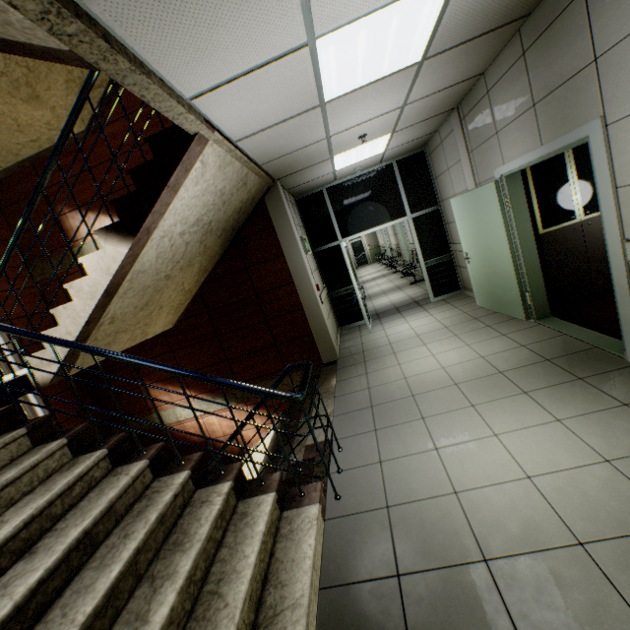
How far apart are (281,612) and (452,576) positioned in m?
0.96

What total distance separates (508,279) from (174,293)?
4967 millimetres

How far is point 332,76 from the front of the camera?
8.86ft

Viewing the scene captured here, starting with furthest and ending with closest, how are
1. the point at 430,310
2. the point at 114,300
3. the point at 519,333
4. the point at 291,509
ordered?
the point at 430,310 > the point at 519,333 > the point at 114,300 > the point at 291,509

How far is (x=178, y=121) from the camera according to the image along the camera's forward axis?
2404 millimetres

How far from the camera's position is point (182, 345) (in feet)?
19.9

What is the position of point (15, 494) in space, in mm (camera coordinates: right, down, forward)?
(-1972, 1182, 2072)

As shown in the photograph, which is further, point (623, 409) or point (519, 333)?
point (519, 333)

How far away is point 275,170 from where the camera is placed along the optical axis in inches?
186

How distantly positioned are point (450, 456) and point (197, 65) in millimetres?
3397

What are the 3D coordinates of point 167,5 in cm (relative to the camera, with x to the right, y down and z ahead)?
(-72, -152, 155)

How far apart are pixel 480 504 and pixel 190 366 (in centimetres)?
538

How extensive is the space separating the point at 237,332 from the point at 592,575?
5269mm

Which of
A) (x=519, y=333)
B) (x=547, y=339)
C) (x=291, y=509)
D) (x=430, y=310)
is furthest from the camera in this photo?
(x=430, y=310)

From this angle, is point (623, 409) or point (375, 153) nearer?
point (623, 409)

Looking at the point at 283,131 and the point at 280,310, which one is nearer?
the point at 283,131

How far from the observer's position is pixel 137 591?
1725 mm

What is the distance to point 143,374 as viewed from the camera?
6.29 metres

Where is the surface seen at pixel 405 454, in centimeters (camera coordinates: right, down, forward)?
(81, 125, 282)

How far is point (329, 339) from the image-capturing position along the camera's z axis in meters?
5.73

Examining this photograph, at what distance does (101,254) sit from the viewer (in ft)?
9.78

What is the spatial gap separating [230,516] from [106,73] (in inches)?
113

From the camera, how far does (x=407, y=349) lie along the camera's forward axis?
512 centimetres
